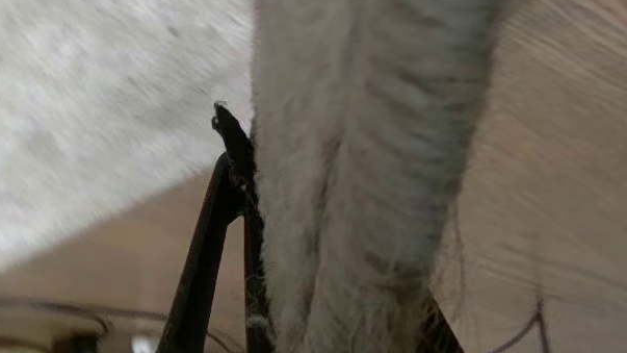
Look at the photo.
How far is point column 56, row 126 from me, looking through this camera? 44.4 cm
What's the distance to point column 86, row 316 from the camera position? 97.1 cm
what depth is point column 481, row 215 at 58.2 cm
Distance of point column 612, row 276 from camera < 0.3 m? No
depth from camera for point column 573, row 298 76.9 cm
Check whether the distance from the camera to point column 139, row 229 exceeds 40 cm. Yes
